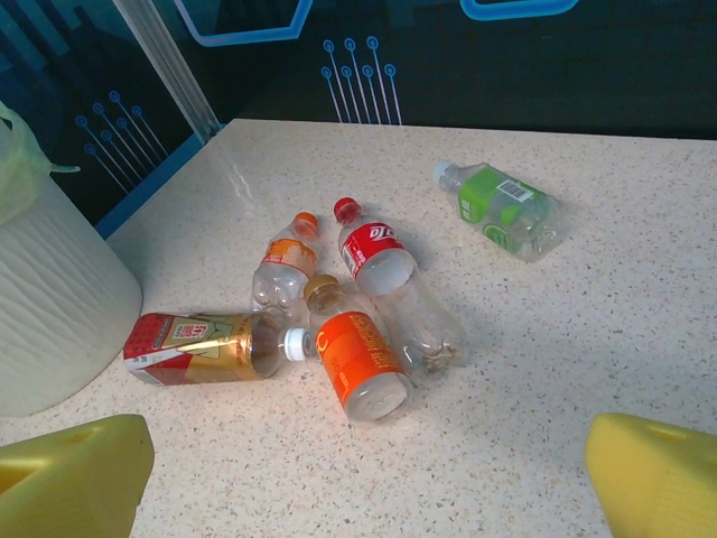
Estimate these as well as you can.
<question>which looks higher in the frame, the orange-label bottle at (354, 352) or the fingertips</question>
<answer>the orange-label bottle at (354, 352)</answer>
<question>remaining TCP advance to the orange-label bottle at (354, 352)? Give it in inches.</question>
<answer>9 in</answer>
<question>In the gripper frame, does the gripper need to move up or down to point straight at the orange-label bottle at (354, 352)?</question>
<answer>down</answer>
